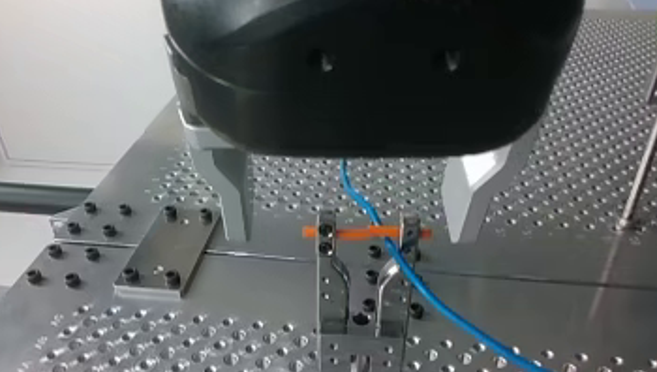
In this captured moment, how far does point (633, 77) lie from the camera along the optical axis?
72.8cm

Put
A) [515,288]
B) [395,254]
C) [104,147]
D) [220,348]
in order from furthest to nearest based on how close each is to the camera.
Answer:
[104,147] → [515,288] → [220,348] → [395,254]

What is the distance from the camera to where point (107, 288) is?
398 millimetres

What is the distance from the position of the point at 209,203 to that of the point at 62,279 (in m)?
0.132

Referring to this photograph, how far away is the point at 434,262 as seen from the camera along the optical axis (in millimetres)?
424

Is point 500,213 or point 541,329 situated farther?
point 500,213

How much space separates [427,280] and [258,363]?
136 millimetres

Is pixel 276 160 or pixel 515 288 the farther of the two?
pixel 276 160

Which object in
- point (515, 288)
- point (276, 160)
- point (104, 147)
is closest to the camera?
point (515, 288)

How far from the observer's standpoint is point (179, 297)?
389 millimetres

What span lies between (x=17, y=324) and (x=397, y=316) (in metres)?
0.288

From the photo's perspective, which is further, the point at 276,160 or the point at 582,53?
the point at 582,53

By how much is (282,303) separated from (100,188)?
228mm

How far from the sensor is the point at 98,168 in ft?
6.077

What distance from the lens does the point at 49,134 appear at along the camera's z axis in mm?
1805

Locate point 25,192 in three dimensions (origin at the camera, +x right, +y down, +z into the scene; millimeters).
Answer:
(-301, 7, 558)

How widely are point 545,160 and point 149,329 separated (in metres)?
0.391

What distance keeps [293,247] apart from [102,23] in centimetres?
138.5

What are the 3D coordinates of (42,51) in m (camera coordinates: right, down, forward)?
(-0.832, -0.390, 1.649)

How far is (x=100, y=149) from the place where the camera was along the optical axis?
1.819m

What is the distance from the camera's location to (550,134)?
23.59 inches

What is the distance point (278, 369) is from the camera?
1.108 feet

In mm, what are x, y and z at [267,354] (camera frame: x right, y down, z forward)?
(-38, 104, 348)
